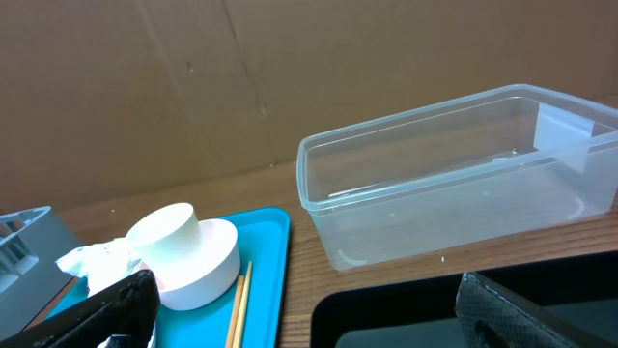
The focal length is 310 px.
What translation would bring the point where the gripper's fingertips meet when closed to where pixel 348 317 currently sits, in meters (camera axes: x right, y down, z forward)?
(0.036, 0.090, 0.176)

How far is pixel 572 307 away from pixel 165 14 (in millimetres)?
657

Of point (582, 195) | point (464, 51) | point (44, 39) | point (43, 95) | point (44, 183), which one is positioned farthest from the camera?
point (44, 183)

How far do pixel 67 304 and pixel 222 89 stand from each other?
1.336ft

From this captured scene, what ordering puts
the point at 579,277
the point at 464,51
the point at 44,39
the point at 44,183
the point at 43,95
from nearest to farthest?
the point at 579,277 < the point at 464,51 < the point at 44,39 < the point at 43,95 < the point at 44,183

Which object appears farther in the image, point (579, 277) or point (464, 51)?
point (464, 51)

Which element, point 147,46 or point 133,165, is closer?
point 147,46

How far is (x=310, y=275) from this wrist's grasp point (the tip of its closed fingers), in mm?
269

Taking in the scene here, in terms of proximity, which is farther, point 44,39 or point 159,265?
point 44,39

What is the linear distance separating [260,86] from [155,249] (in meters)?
0.359

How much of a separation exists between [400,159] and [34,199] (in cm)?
85.9

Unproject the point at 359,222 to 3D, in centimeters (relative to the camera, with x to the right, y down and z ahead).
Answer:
(5.2, 4.8, 30.3)

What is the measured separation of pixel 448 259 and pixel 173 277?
29.0 cm

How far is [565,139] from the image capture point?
0.364 meters

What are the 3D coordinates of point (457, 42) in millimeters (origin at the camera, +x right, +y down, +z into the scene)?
(254, -220, 523)

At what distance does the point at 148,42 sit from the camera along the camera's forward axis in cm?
55.9

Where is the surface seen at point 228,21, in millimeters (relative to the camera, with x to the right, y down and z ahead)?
(-133, -258, 533)

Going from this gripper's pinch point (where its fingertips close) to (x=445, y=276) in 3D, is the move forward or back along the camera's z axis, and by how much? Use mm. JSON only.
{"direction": "forward", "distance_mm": 158}

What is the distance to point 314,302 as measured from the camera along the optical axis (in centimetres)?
31.9

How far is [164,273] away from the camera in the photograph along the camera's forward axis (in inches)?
13.33

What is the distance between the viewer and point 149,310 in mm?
90

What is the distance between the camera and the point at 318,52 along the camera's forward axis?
1.793 ft

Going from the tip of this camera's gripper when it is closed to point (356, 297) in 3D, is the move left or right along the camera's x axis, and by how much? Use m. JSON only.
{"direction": "right", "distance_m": 0.043}

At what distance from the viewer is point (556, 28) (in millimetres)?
505

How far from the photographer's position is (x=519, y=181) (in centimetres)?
28.7

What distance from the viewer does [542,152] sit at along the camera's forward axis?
0.911ft

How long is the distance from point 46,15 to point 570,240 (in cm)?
83.6
